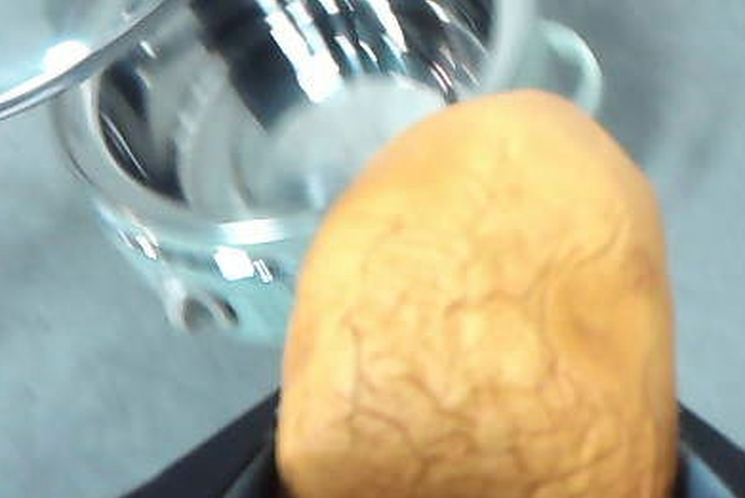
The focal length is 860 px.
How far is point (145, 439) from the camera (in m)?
0.46
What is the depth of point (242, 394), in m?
0.47
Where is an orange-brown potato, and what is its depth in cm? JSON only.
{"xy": [477, 435], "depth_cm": 8.7}
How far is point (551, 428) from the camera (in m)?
0.09
